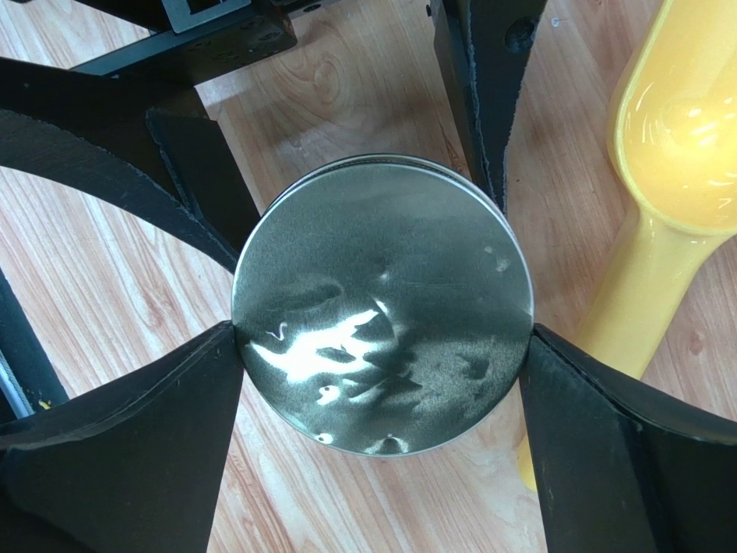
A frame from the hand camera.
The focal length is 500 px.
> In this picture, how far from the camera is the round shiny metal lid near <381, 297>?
0.131 m from the camera.
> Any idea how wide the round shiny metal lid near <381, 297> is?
Probably around 0.079 m.
